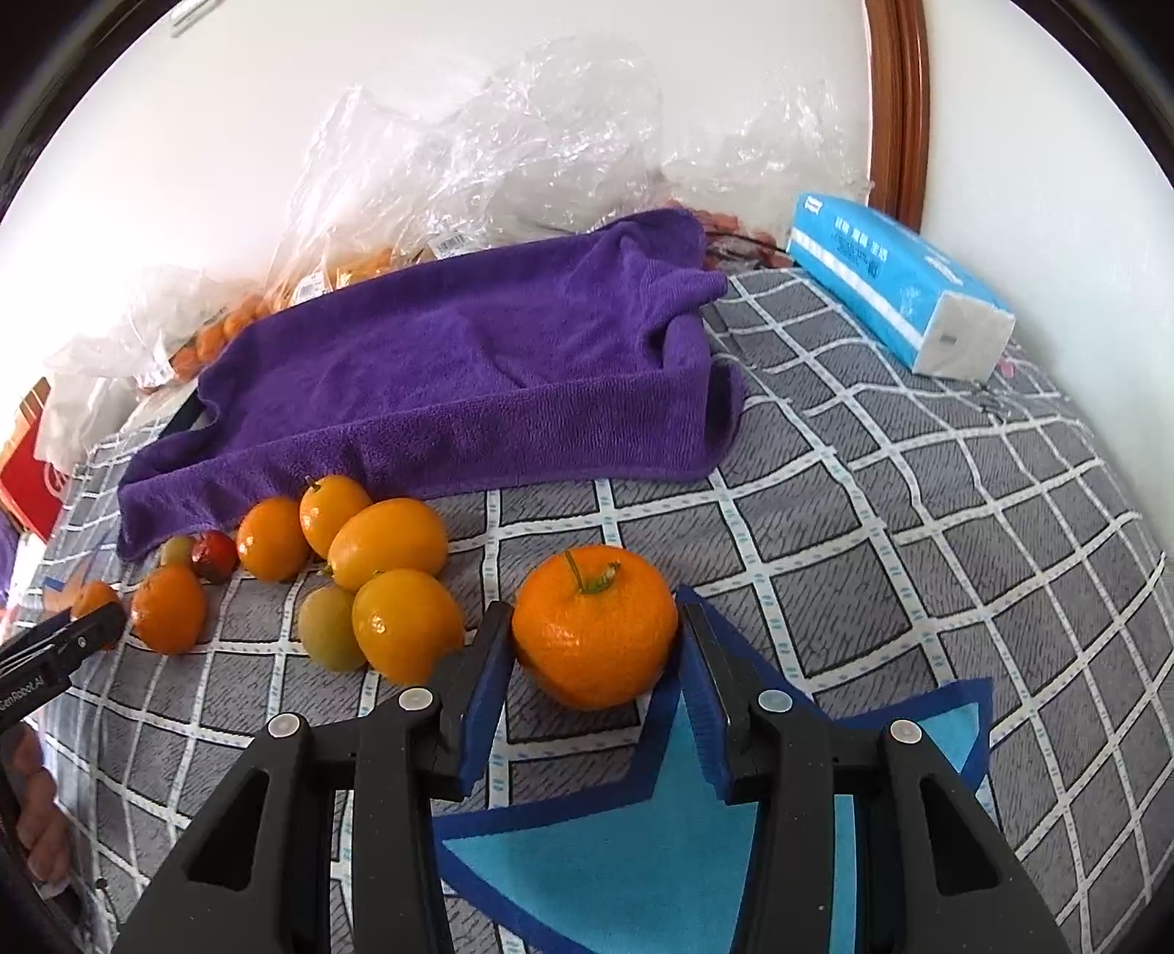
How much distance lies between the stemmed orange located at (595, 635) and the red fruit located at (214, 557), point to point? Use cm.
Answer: 17.8
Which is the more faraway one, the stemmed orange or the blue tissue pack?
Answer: blue tissue pack
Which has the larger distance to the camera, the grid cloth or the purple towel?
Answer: purple towel
